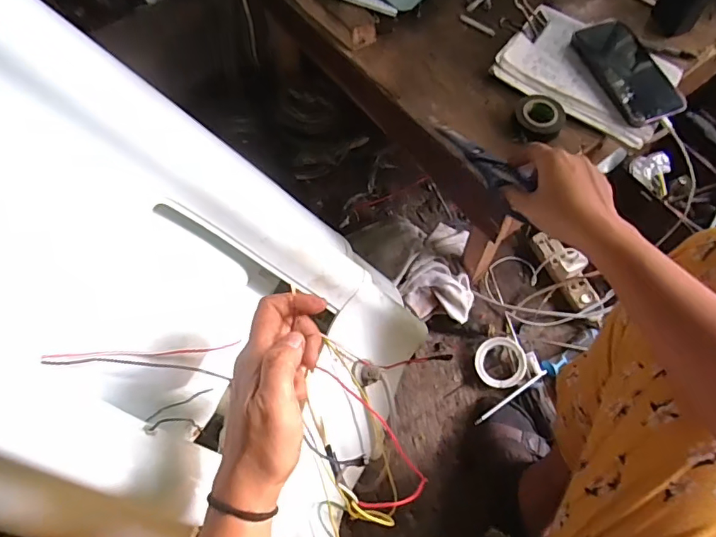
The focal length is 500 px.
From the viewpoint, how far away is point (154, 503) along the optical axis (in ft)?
1.207

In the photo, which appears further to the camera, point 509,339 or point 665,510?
point 509,339

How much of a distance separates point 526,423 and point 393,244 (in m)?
0.349

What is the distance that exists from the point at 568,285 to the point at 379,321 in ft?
1.549

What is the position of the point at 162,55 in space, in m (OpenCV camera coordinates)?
(-0.329, -0.362, 0.876)

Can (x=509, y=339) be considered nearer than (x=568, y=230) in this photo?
No

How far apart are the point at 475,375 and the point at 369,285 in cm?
39.1

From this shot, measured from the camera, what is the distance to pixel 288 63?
92.7 centimetres

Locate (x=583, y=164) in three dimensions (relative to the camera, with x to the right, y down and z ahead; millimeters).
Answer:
(207, -96, 442)

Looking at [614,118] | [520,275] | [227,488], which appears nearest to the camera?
[227,488]

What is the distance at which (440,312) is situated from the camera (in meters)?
0.831

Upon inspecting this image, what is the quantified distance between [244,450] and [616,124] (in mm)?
561

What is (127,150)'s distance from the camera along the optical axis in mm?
404

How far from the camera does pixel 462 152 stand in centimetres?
55.3

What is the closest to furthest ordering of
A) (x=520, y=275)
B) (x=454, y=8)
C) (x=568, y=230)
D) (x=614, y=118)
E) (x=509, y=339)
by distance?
1. (x=568, y=230)
2. (x=614, y=118)
3. (x=454, y=8)
4. (x=509, y=339)
5. (x=520, y=275)

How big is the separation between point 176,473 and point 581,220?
378 millimetres

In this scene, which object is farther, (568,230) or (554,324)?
(554,324)

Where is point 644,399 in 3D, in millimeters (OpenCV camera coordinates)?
(244, 112, 407)

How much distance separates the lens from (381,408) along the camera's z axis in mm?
482

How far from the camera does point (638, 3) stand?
68.2 cm

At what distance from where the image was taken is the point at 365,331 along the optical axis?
49.4cm

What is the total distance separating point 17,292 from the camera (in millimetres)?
401

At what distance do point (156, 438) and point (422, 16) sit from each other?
611mm
